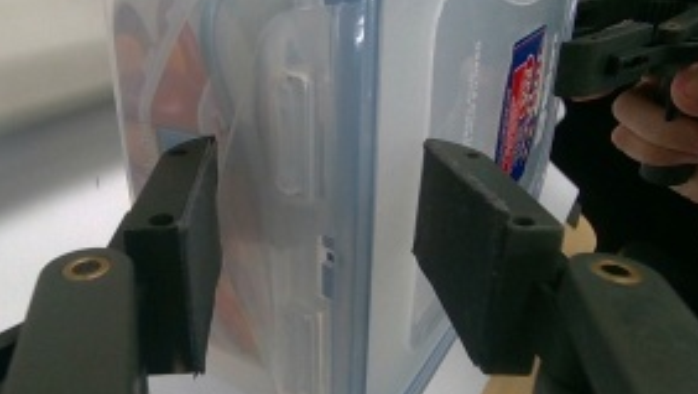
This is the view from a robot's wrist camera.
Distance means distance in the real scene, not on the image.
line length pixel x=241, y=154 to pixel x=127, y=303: 6.6 centimeters
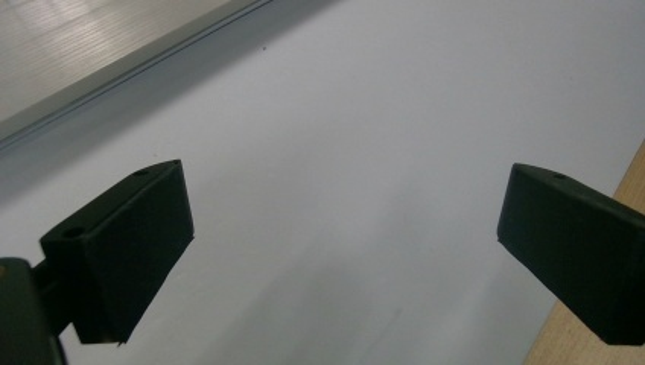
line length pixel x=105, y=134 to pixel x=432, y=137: 18.7 centimeters
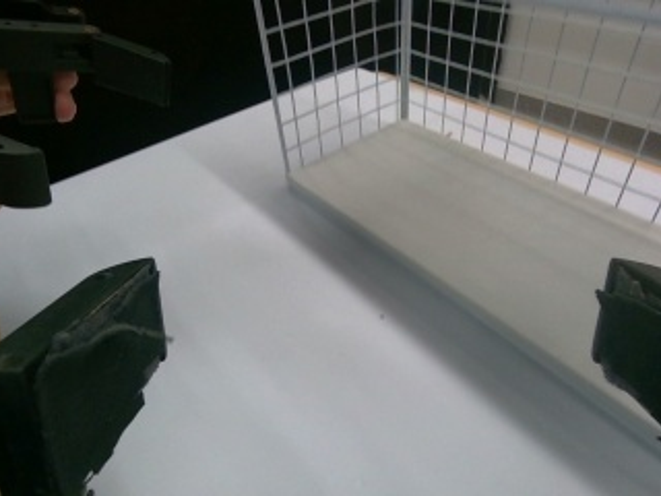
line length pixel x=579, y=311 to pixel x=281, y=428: 19.1 centimeters
